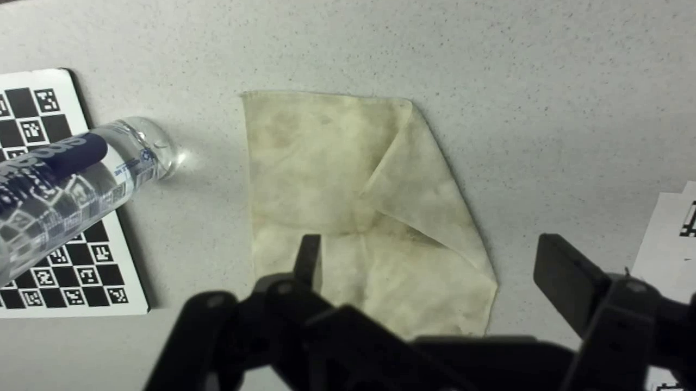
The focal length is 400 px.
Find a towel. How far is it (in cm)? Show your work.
Pixel: (348, 201)
Edges: (250, 218), (468, 209)
Size in the image = sqrt((468 - 250)^2 + (218 - 209)^2) = 218 px
True size ≈ 24.1 cm
Distance from the camera = focal length * true size / size in the image = 400 * 24.1 / 218 = 44.2 cm
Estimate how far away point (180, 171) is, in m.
0.441
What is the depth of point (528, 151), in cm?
39.1
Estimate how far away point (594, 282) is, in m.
0.125
